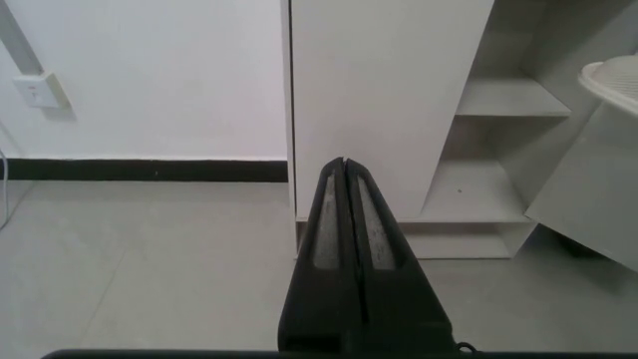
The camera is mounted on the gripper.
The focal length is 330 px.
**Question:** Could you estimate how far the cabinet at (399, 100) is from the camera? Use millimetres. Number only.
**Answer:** 407

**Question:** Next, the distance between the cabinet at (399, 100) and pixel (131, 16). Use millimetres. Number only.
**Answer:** 480

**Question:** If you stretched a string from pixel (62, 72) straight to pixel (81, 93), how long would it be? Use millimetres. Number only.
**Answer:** 45

